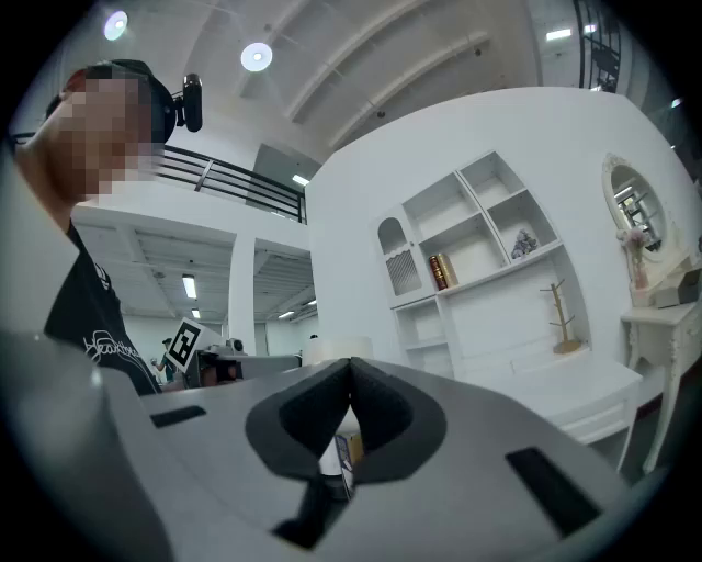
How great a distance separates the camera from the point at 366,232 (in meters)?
1.556

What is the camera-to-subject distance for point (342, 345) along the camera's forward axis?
162mm

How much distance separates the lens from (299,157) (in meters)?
3.037

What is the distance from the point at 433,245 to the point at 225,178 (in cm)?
284.9

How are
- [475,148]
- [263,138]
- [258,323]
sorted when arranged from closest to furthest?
[475,148]
[263,138]
[258,323]

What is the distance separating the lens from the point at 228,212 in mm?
1547

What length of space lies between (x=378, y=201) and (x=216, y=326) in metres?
6.328

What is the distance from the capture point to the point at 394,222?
1.070 meters

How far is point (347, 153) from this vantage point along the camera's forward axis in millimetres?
1930

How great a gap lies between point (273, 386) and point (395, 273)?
39.49 inches

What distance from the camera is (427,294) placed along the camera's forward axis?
0.862m

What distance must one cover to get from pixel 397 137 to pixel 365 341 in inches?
78.45

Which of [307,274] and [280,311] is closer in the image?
[307,274]

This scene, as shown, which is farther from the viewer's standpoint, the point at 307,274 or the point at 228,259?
the point at 307,274

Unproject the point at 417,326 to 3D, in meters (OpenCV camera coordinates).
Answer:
(0.468, 0.341, 1.115)

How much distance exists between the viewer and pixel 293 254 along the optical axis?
2261mm

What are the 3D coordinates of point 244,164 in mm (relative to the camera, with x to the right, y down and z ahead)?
(-1941, -2069, 2319)

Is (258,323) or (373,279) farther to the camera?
(258,323)

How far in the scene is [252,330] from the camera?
1390 millimetres

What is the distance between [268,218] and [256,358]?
216.9cm

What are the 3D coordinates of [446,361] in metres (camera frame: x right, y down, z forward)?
(0.629, 0.548, 0.942)

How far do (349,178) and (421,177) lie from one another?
0.957 metres

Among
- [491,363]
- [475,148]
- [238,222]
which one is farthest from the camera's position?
[238,222]
